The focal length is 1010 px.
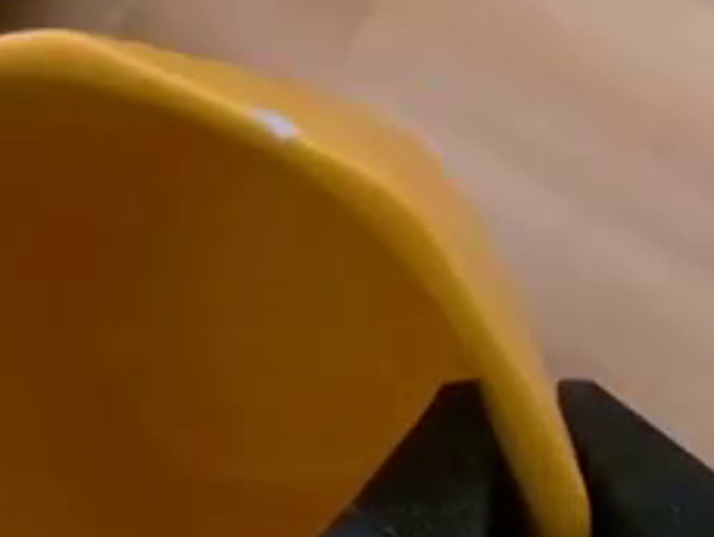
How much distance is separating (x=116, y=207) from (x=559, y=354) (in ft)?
0.446

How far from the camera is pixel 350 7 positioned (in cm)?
28.8

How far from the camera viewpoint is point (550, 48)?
253 mm

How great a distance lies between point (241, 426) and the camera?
0.138 metres

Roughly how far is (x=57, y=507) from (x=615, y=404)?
74 millimetres

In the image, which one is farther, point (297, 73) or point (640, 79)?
point (297, 73)

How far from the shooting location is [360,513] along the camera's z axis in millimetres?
75

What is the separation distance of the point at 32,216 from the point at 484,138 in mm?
157

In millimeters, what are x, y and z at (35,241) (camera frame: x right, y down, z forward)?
(-37, -3, 120)

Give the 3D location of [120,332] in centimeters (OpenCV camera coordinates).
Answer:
(-3.0, 0.8, 13.3)

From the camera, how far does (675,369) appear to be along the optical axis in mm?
218

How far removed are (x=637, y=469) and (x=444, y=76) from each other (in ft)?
0.644

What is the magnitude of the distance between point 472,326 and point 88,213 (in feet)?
0.198

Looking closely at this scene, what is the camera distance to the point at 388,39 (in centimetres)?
27.9

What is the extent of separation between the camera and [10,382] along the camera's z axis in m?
0.129

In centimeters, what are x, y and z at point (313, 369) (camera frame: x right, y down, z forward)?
(-0.5, 1.3, 13.3)

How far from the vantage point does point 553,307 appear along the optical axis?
0.236 meters

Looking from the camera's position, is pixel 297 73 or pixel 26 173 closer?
pixel 26 173

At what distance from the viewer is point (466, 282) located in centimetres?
7.8

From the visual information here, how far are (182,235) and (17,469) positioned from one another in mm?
36

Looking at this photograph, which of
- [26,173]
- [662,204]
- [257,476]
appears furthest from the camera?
[662,204]

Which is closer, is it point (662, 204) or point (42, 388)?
point (42, 388)

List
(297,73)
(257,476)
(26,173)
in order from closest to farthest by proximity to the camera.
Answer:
(26,173), (257,476), (297,73)
